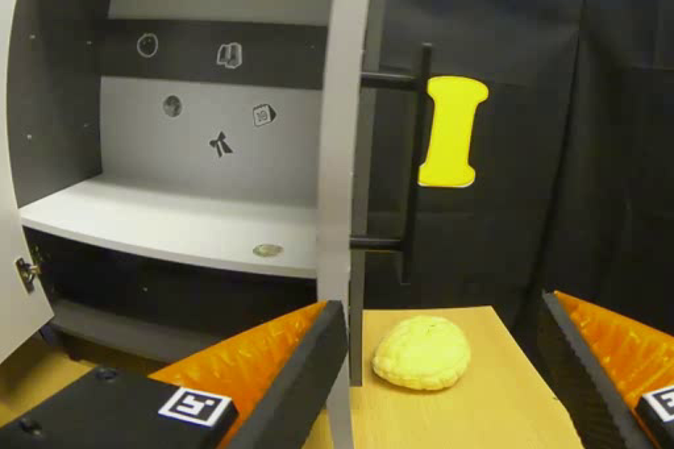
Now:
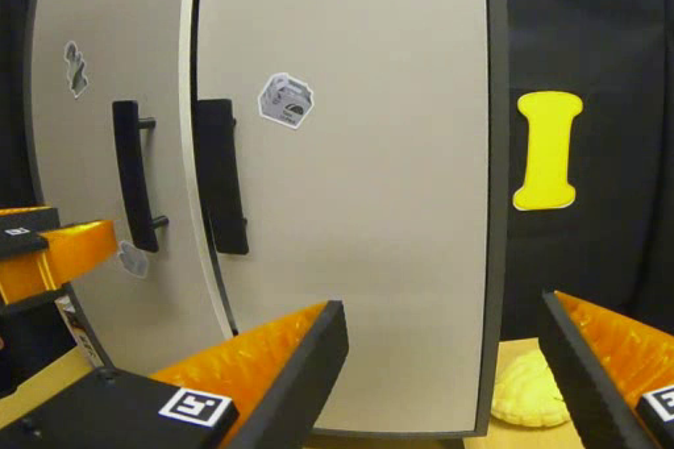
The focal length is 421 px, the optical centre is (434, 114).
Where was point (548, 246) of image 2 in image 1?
[447, 222]
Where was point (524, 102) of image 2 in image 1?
[433, 84]
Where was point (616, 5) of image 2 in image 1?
[535, 4]
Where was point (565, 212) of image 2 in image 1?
[464, 192]
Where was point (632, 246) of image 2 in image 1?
[531, 234]
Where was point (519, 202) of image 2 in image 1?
[420, 177]
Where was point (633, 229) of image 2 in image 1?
[532, 218]
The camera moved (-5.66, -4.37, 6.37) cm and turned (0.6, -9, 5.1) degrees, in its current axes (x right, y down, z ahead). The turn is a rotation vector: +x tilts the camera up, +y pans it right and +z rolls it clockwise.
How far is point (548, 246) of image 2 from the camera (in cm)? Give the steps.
In image 1: (447, 222)
Lens distortion: too large to triangulate
Depth ~ 98.2 cm
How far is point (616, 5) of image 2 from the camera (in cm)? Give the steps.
In image 1: (535, 4)
Lens distortion: too large to triangulate
Depth ~ 95.5 cm
